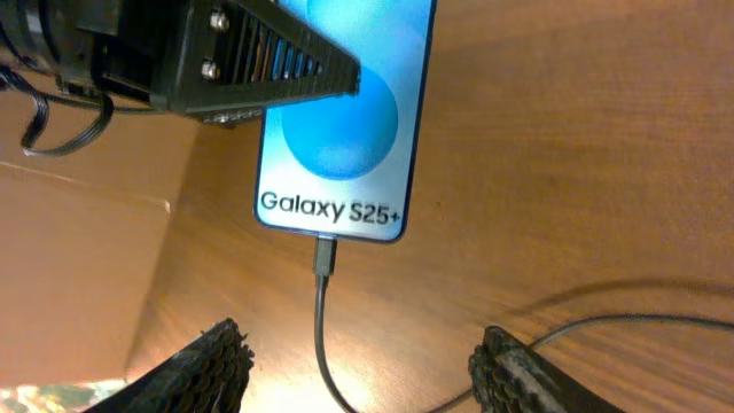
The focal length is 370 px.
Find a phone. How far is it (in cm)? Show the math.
Location: (340, 141)
Edges: (284, 105), (419, 123)
Apparent size = sqrt((419 - 284)**2 + (123 - 105)**2) = 136 px
Physical size ~ 6.4 cm
Distance from the camera = focal length * physical size / apparent size = 370 * 6.4 / 136 = 17.4 cm
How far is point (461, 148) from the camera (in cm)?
36.2
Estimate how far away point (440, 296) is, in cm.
33.8
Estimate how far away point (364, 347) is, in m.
0.382
